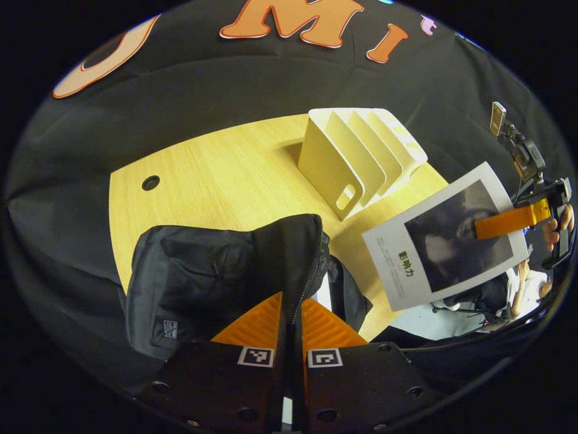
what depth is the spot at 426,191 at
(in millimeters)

613

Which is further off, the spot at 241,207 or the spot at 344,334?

spot at 241,207

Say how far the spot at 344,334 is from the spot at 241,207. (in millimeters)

397

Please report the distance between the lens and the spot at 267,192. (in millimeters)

475

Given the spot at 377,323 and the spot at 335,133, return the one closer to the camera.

spot at 377,323

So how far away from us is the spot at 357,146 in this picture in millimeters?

411

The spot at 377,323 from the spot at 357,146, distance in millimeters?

468

